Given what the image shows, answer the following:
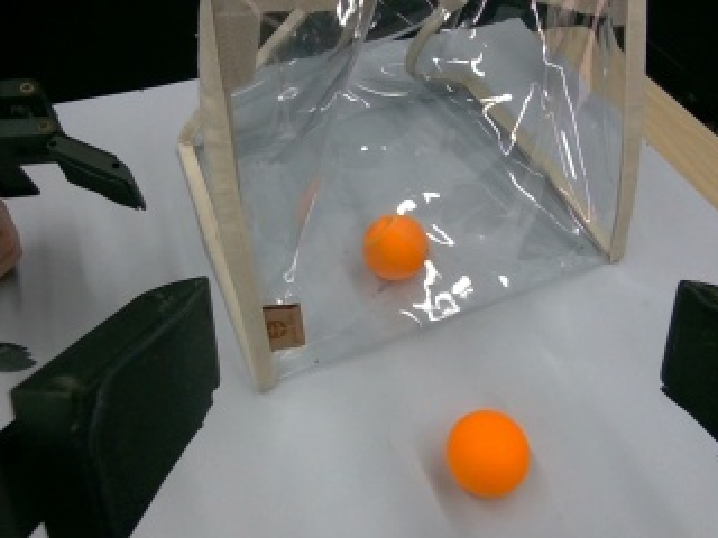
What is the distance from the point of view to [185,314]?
0.076m

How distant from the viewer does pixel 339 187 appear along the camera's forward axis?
0.356 metres

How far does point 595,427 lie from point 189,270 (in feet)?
0.844

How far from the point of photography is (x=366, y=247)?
11.55 inches

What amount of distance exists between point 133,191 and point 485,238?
21.6cm

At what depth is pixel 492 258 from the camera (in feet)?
1.051

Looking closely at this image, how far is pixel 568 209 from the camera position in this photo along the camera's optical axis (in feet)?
1.129

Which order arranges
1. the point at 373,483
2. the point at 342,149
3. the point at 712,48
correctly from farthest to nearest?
1. the point at 712,48
2. the point at 342,149
3. the point at 373,483

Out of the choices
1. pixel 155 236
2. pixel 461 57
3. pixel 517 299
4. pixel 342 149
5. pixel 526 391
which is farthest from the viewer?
pixel 461 57

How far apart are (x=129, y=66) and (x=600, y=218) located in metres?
1.160

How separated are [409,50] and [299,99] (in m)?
0.097

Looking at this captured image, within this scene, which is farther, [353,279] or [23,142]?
[353,279]

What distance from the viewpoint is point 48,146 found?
0.714ft

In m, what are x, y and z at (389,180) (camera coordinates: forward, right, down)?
(0.360, 0.023, -0.066)

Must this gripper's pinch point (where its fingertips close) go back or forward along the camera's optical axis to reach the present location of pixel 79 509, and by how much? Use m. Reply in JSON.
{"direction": "back", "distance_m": 0.052}

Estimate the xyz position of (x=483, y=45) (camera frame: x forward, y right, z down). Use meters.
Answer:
(0.435, 0.114, -0.204)

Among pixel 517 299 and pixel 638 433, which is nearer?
pixel 638 433

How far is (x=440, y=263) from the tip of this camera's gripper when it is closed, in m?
0.210

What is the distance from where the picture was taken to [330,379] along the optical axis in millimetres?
274

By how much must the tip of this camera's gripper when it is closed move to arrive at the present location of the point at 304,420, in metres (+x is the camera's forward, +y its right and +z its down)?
(0.150, -0.047, 0.074)

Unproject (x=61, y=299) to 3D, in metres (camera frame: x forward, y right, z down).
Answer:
(0.304, -0.176, 0.018)

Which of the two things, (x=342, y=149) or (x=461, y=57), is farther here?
(x=461, y=57)

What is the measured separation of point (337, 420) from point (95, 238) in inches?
7.87

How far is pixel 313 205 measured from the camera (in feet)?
1.135

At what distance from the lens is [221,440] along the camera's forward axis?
0.840 ft

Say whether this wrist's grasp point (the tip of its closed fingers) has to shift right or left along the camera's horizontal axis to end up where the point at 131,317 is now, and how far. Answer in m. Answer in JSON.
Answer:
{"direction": "left", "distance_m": 0.051}

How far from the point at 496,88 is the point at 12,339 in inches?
15.39
